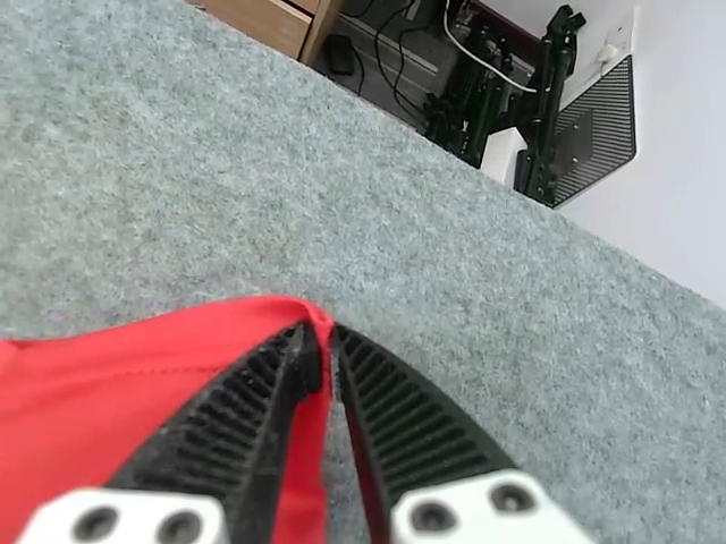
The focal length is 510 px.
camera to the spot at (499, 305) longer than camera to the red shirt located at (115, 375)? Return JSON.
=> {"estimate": true}
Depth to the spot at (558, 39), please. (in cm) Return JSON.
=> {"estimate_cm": 109.8}
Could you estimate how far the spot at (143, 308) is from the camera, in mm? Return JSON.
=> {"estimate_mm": 175}
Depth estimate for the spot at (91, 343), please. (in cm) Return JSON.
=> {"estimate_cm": 14.8}
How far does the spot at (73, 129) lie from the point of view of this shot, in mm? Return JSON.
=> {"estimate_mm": 189}
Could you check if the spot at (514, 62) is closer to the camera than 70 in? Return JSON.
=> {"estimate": true}
